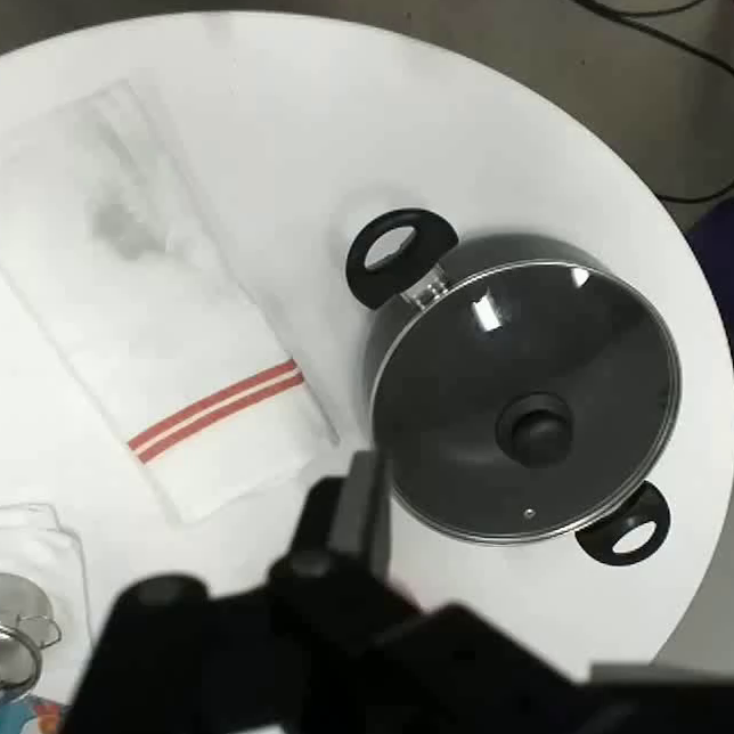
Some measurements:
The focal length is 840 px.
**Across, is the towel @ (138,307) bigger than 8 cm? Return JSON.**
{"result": true}

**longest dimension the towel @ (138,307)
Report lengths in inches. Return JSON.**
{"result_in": 13.0}

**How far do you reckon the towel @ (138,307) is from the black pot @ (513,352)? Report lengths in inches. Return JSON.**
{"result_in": 11.5}

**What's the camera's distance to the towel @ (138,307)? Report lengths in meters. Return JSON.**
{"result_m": 0.646}

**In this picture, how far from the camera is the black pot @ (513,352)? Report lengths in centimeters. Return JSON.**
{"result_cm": 60.4}

